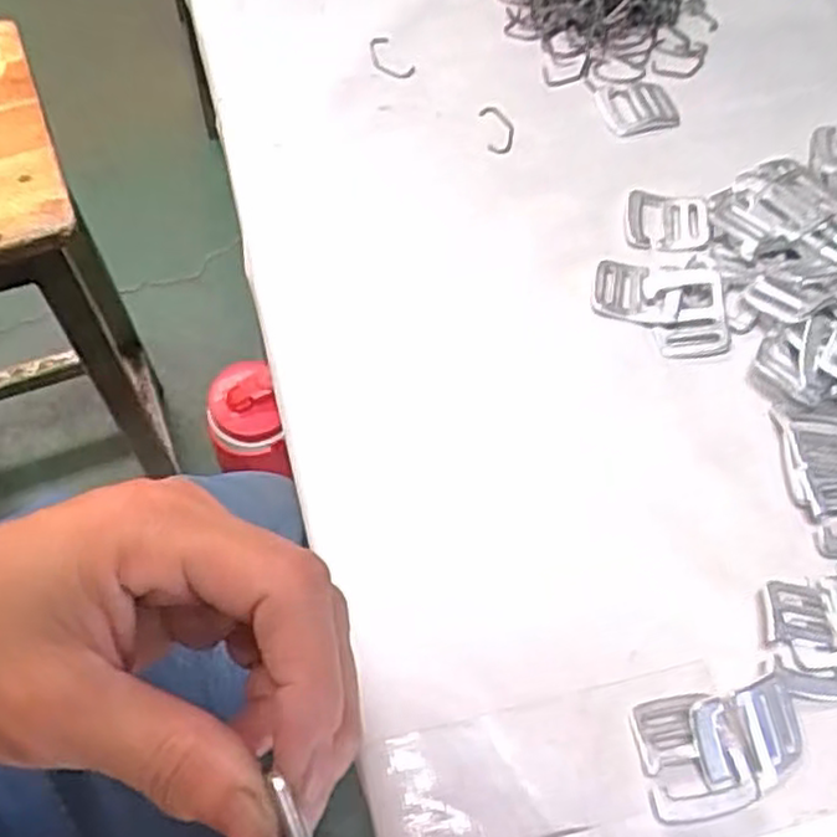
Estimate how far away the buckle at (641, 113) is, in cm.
53.3
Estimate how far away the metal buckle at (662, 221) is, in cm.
47.4
